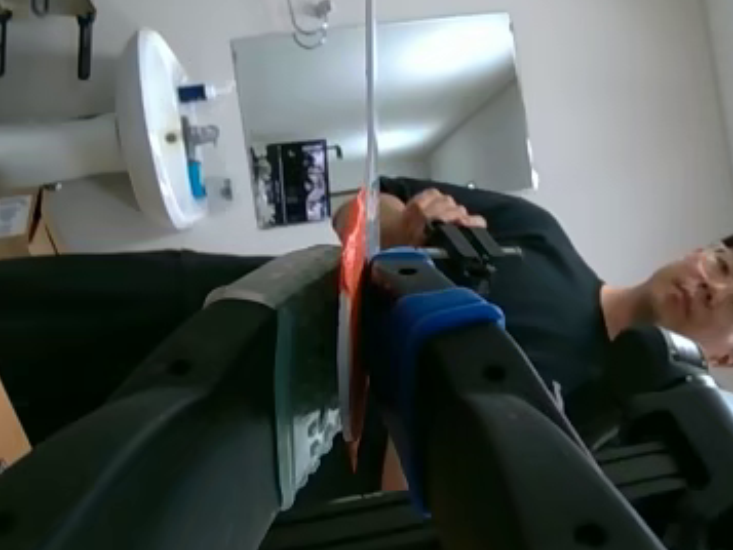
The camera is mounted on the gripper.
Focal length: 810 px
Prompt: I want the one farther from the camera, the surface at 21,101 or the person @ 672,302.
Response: The surface at 21,101.

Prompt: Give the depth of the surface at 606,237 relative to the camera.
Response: 242 cm.

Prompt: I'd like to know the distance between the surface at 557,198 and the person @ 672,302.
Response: 127 cm.

